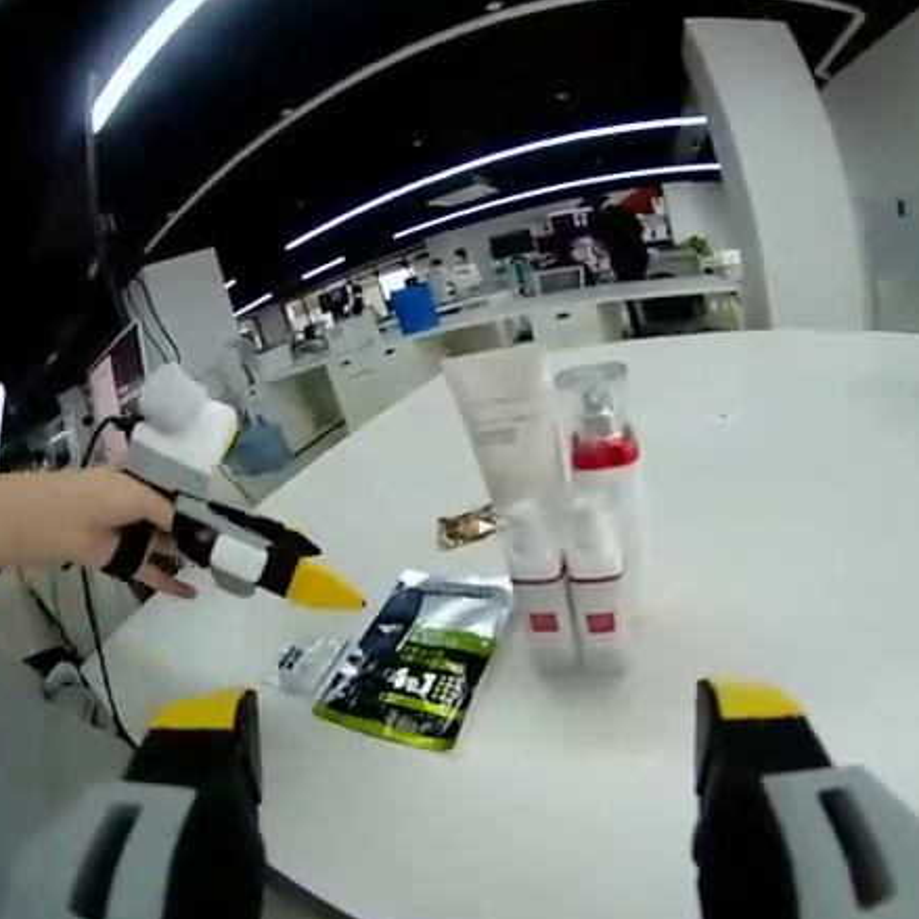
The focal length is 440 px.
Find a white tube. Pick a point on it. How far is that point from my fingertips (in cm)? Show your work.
Where the fingertips would meet: pixel (512, 674), depth ≈ 12.8 cm
White tube: pixel (501, 388), depth ≈ 22.6 cm
Forward = object depth − fingertip depth = 22.6 − 12.8 = 9.8 cm
Right of the fingertips ≈ 0.2 cm
Down from the fingertips ≈ -11.1 cm
Total distance = √(forward² + right² + down²) = √(9.8² + 0.2² + (-11.1)²) = 14.8 cm
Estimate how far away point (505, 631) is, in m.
0.30
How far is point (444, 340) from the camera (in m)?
2.98
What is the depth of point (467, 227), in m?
5.03
